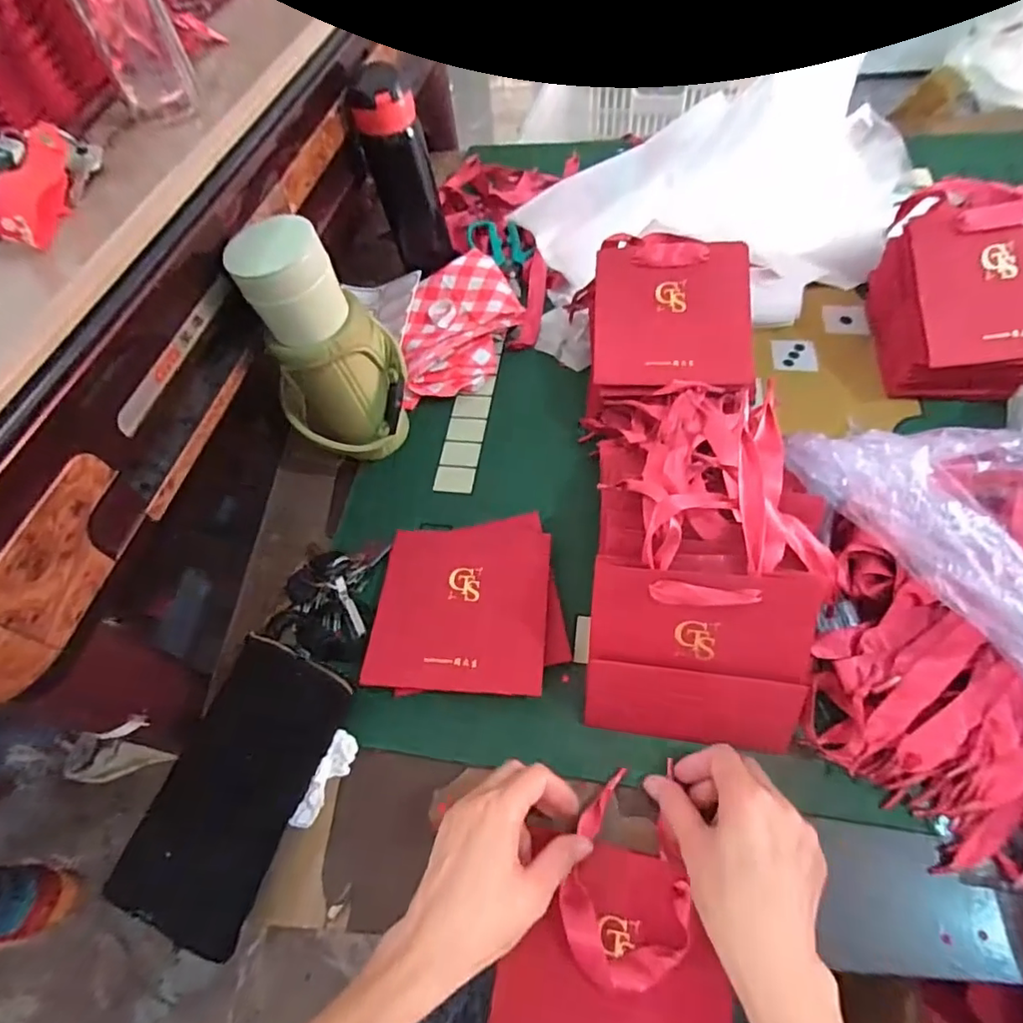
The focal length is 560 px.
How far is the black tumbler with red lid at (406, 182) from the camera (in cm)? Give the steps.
Endpoints: (368, 62), (427, 275)
True size ≈ 23.8 cm
Size in pixels = √((427 − 368)² + (275 − 62)²) = 221 px
Distance = focal length × true size / size in pixels = 560 × 23.8 / 221 = 60.3 cm
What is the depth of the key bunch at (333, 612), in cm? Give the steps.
Endpoints: (342, 552), (313, 661)
True size ≈ 9.5 cm
Size in pixels = √((342 − 313)² + (661 − 552)²) = 113 px
Distance = focal length × true size / size in pixels = 560 × 9.5 / 113 = 47.1 cm
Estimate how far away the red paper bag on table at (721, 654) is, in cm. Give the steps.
Endpoints: (587, 654), (811, 652)
True size ≈ 14.8 cm
Size in pixels = √((811 − 587)² + (654 − 652)²) = 224 px
Distance = focal length × true size / size in pixels = 560 × 14.8 / 224 = 37.0 cm
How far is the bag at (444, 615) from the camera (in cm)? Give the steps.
Endpoints: (377, 604), (549, 604)
True size ≈ 14.2 cm
Size in pixels = 549 − 377 = 172 px
Distance = focal length × true size / size in pixels = 560 × 14.2 / 172 = 46.2 cm
